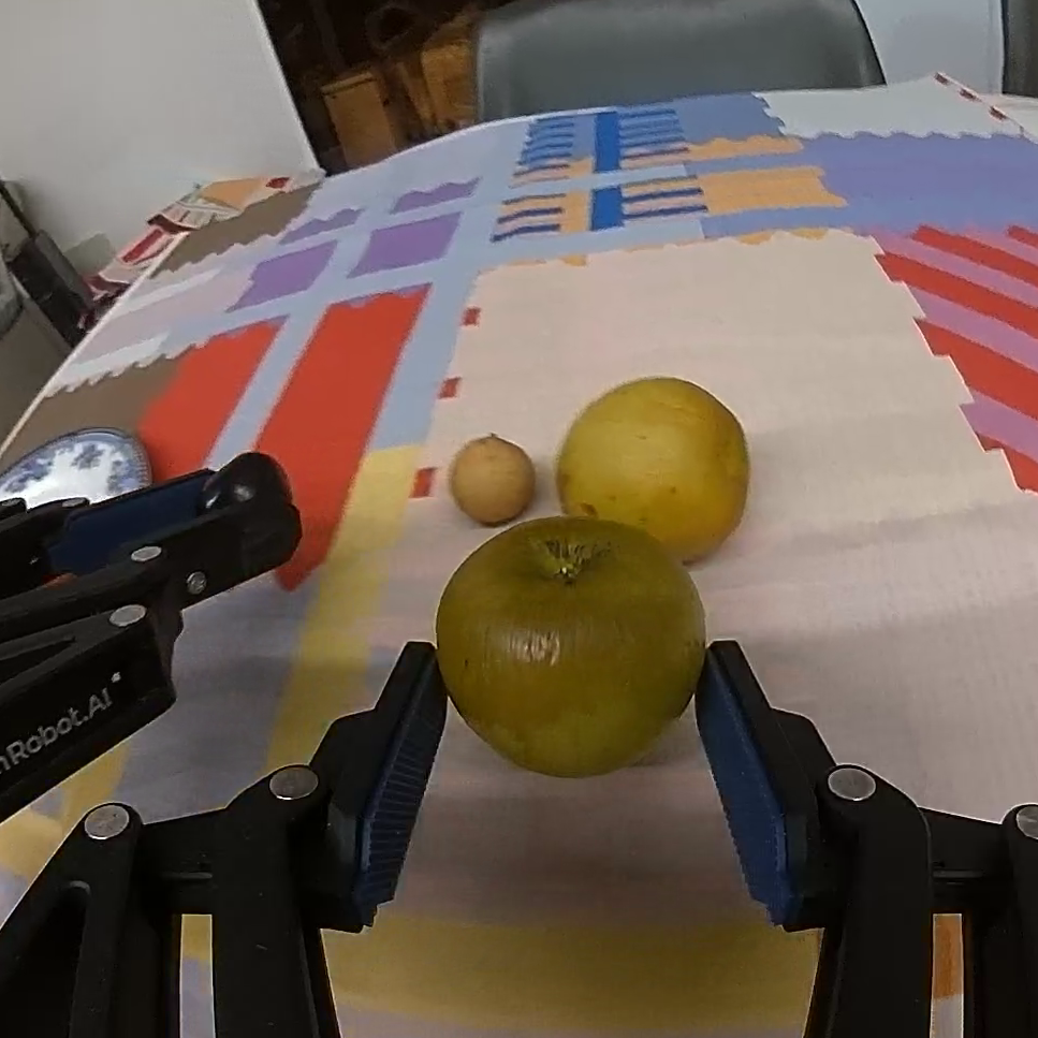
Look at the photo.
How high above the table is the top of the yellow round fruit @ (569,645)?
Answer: about 62 millimeters
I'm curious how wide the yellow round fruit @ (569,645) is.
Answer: about 46 millimeters
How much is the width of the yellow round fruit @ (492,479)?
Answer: about 25 millimeters
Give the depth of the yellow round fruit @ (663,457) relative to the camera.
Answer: about 152 millimeters
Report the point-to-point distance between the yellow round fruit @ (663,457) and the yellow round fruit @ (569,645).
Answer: about 63 millimeters
